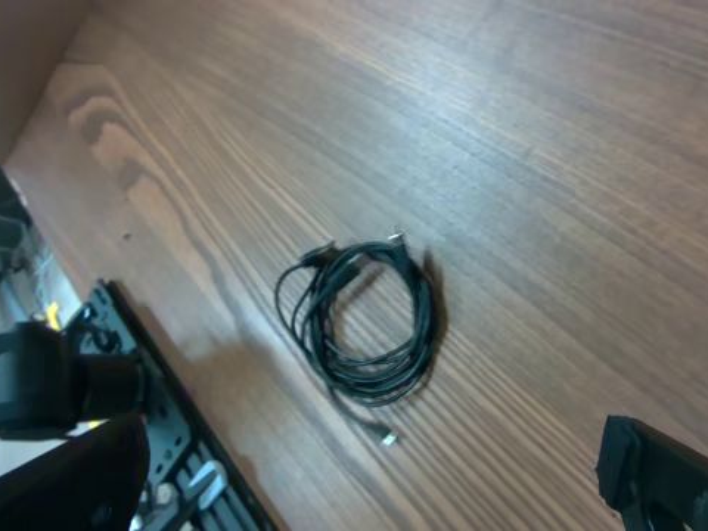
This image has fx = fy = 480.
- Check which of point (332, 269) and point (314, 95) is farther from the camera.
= point (314, 95)
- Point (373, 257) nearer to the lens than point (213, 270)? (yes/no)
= Yes
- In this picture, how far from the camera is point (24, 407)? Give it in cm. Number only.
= 35.4
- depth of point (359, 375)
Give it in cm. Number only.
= 37.8
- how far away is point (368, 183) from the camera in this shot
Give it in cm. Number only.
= 41.2
